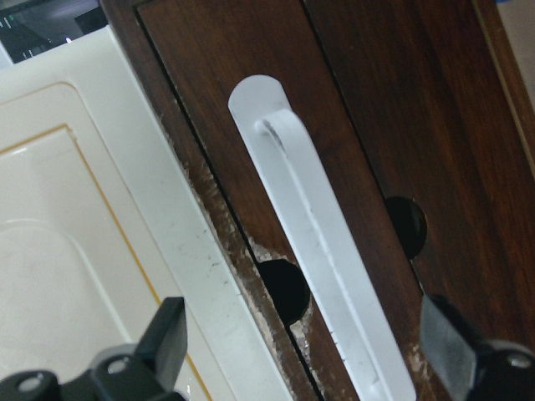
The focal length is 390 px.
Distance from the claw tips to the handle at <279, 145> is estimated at 6 centimetres.
